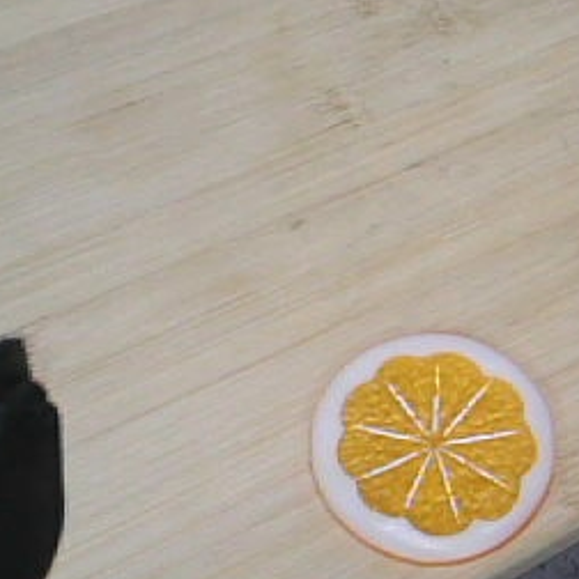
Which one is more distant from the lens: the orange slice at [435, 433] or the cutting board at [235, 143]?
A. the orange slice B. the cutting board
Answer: B
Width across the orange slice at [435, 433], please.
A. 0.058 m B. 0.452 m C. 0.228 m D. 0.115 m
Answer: A
